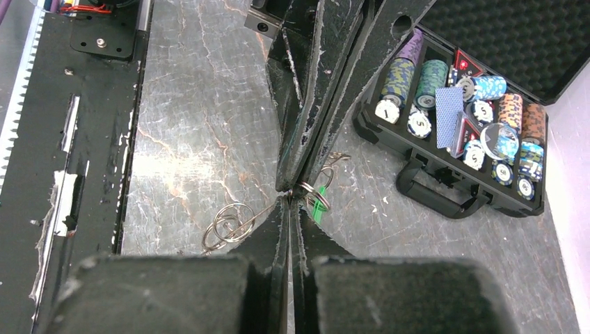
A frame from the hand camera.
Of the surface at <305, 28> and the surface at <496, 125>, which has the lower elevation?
It's the surface at <496, 125>.

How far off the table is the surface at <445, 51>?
Its height is 52 mm.

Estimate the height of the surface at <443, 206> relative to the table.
It's 21 mm up.

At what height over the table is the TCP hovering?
The drop is 247 mm.

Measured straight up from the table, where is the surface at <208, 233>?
Its height is 0 mm.

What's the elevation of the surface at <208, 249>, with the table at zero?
Its height is 0 mm.

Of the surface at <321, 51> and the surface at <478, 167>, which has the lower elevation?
The surface at <478, 167> is lower.

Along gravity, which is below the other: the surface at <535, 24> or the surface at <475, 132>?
The surface at <475, 132> is lower.

